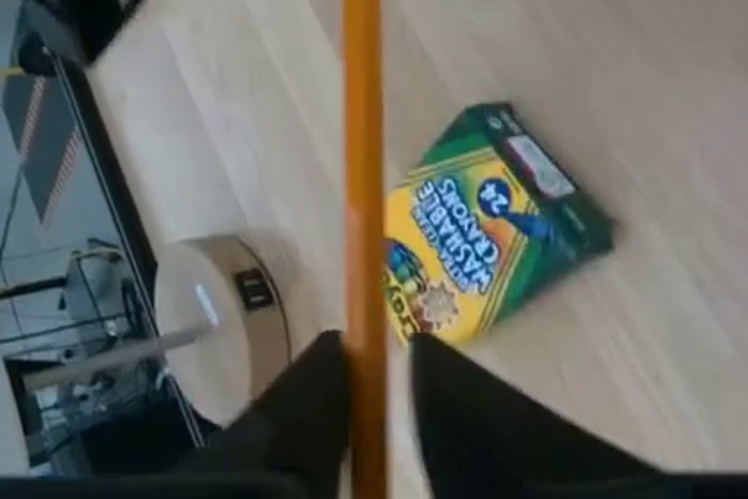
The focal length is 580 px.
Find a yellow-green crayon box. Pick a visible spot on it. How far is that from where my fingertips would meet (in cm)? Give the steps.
Where the fingertips would meet: pixel (380, 360), depth ≈ 11.0 cm
Yellow-green crayon box: pixel (494, 224), depth ≈ 22.8 cm
Forward = object depth − fingertip depth = 22.8 − 11.0 = 11.8 cm
Right of the fingertips ≈ 5.6 cm
Down from the fingertips ≈ -3.3 cm
Straight-line distance = √(forward² + right² + down²) = √(11.8² + 5.6² + (-3.3)²) = 13.5 cm
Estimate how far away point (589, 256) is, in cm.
21.1
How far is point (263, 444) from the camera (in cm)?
6.4
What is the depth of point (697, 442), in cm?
21.0
